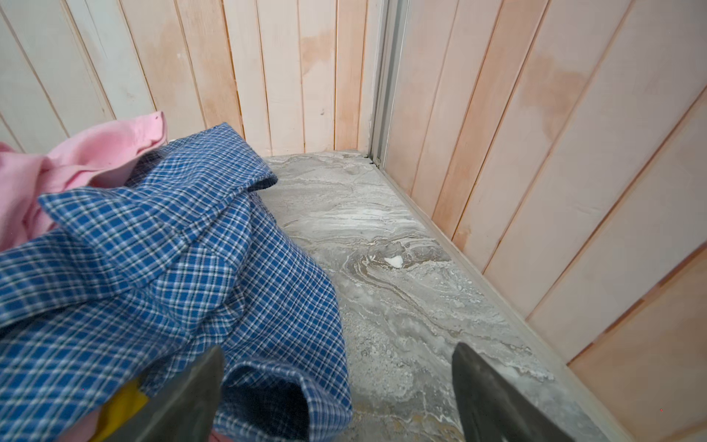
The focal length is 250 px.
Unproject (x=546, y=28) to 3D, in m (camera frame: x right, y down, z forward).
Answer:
(0.204, -0.170, 0.239)

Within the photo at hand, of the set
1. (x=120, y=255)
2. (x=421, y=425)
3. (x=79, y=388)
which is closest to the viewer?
(x=79, y=388)

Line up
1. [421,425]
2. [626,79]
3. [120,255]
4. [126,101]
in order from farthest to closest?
1. [126,101]
2. [626,79]
3. [421,425]
4. [120,255]

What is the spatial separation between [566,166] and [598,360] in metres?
0.172

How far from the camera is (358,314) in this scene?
23.5cm

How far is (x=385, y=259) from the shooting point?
291 mm

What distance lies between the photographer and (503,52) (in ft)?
0.921

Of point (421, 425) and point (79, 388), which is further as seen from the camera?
point (421, 425)

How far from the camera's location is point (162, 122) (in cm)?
21.9

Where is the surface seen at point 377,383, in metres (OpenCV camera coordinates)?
(0.031, 0.120, 0.190)

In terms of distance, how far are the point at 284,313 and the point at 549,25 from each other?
34.4cm

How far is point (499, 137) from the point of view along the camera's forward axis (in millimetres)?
299

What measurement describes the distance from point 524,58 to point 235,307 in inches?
13.85

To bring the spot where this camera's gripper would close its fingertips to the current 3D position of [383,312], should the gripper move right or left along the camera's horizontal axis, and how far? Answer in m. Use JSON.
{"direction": "right", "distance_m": 0.046}

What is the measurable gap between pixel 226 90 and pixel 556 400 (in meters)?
0.560

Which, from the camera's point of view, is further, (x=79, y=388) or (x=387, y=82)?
(x=387, y=82)

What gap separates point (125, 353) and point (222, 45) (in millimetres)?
449

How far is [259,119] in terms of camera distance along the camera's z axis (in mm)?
482

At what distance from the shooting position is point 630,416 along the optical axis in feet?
0.689

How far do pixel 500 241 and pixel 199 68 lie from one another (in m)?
0.523

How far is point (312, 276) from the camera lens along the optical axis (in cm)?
19.5

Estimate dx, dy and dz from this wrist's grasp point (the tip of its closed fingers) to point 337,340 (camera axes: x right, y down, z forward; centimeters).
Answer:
(0.2, 3.1, 7.9)

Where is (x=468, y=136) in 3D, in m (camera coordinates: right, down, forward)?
(0.182, -0.104, 0.342)

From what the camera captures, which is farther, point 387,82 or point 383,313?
point 387,82

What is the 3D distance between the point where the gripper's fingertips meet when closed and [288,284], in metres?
0.093

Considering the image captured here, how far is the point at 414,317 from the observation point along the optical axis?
234 millimetres

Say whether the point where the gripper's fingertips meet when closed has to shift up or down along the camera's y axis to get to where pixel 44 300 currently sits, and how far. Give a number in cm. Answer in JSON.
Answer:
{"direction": "up", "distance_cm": 1.9}
